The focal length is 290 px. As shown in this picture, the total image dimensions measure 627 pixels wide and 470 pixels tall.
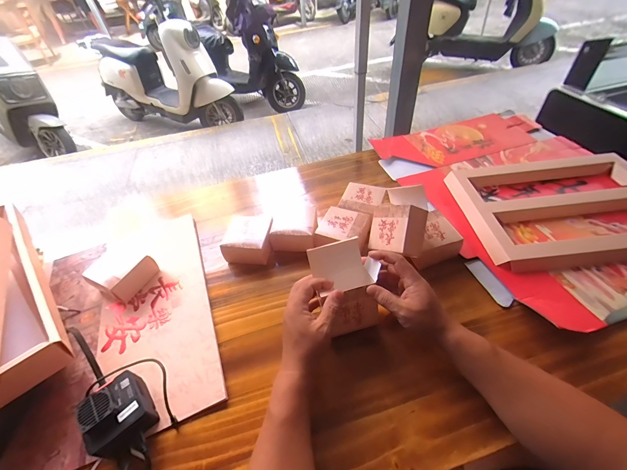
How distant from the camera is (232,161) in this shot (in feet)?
7.81

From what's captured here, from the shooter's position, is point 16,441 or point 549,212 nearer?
point 16,441

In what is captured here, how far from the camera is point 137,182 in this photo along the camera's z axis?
231.7 cm

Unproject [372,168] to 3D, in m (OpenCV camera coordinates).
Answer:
(0.160, -0.180, 0.784)

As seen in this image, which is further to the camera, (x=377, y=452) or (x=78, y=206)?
(x=78, y=206)

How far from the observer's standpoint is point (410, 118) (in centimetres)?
119.6

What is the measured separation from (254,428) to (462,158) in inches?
30.79

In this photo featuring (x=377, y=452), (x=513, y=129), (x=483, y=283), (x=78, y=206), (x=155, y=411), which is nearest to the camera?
(x=377, y=452)

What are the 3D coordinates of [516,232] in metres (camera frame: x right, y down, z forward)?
(0.410, -0.006, 0.579)

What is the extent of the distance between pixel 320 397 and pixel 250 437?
0.348 ft

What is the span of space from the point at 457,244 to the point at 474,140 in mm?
445

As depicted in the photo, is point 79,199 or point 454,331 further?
point 79,199

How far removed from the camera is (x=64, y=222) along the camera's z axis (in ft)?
6.66

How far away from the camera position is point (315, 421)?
15.53 inches

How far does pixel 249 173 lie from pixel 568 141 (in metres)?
1.90

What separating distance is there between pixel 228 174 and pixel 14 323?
193.6 cm

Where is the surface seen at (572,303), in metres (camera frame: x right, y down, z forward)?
(0.423, 0.112, 0.468)

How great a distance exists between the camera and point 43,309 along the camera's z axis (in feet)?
1.41

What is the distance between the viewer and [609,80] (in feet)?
3.61

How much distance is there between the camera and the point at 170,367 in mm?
458

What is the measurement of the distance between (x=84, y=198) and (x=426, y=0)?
8.258 ft

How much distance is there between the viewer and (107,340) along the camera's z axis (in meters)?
0.50

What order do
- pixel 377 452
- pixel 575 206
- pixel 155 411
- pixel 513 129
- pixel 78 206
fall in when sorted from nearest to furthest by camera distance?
pixel 377 452
pixel 155 411
pixel 575 206
pixel 513 129
pixel 78 206
